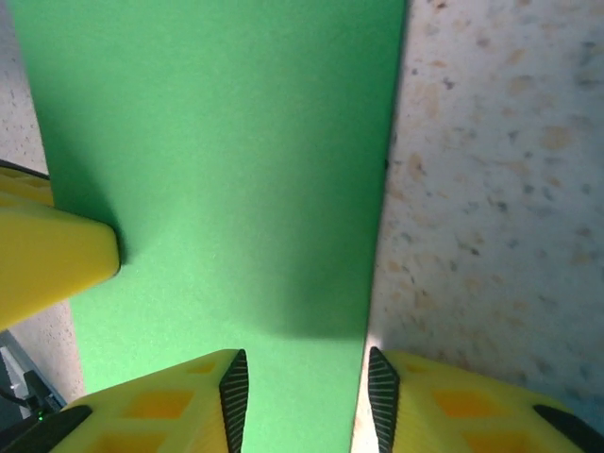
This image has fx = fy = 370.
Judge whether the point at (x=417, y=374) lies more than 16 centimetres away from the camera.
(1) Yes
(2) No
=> 2
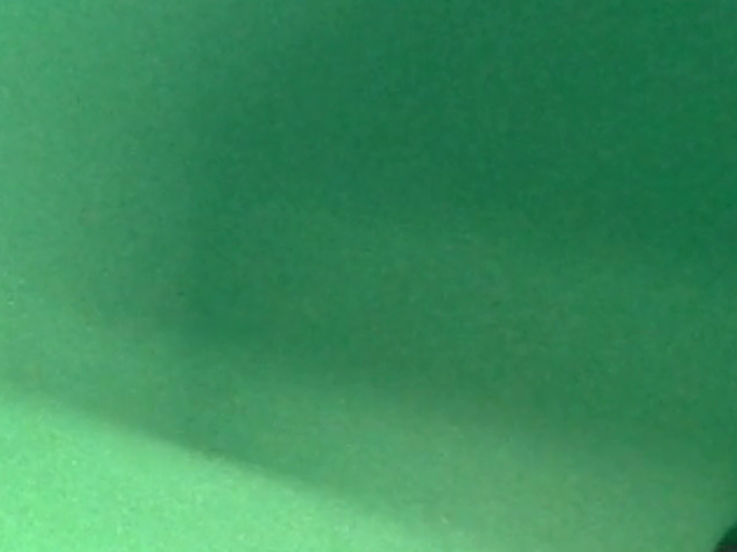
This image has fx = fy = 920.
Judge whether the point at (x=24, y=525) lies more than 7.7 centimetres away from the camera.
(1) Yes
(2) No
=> 1
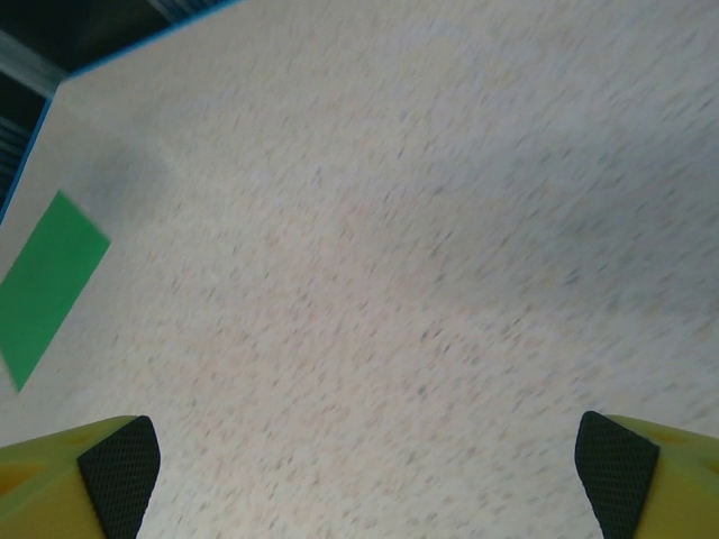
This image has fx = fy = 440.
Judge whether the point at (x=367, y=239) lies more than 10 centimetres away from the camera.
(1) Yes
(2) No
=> 1
